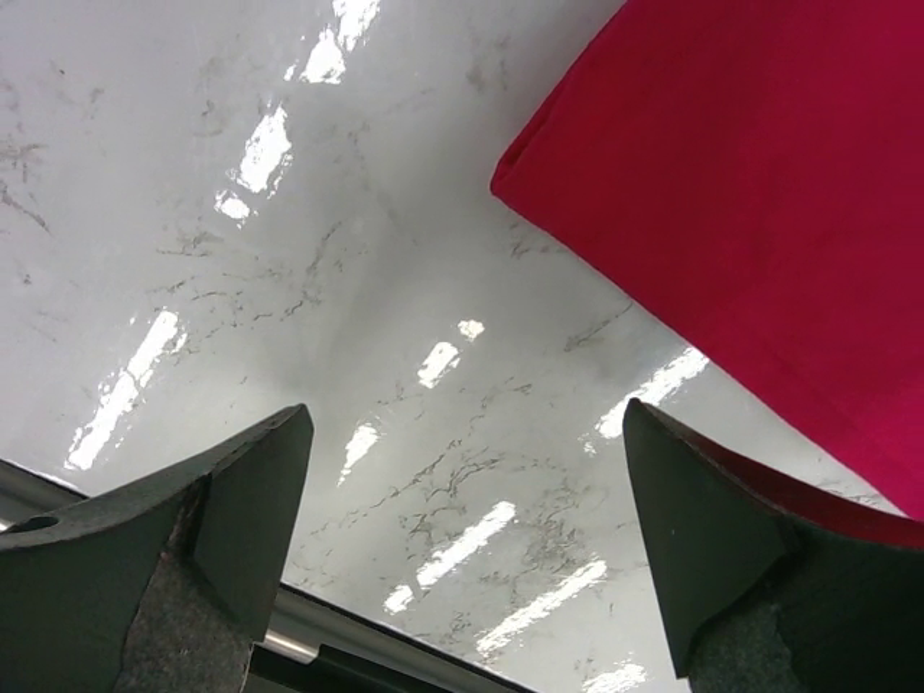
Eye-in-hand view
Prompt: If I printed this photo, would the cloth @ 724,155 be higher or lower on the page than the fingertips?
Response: higher

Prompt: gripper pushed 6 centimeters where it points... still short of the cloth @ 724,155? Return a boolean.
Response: false

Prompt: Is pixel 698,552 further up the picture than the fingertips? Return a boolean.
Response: false

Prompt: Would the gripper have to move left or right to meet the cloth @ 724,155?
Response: right

